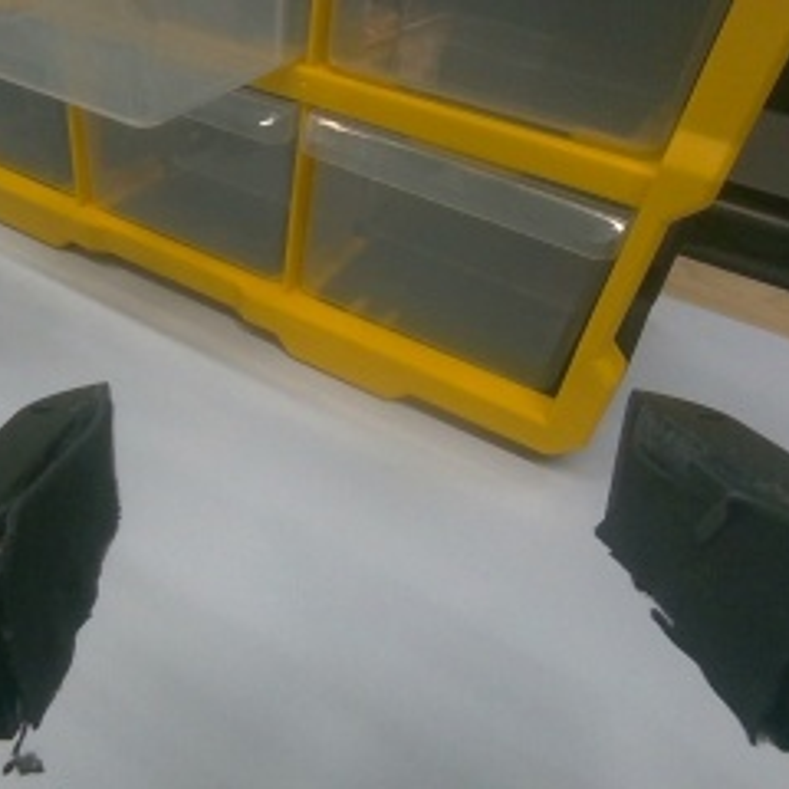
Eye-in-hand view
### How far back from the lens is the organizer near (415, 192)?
approx. 9.6 inches

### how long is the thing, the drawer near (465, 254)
approx. 4.4 inches

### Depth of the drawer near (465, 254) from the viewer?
approx. 10.2 inches

